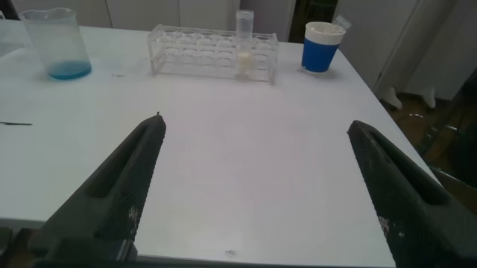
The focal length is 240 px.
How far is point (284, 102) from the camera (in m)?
0.43
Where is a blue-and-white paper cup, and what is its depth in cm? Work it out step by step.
Position in the image: (323, 33)
Opposite edges: (320, 72), (326, 22)
Apparent size = sqrt((326 - 320)^2 + (72 - 22)^2) = 50 px
Actual size ≈ 10.2 cm
Depth = focal length * actual size / apparent size = 240 * 10.2 / 50 = 49.0 cm
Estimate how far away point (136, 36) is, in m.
0.61
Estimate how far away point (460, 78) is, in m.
1.66
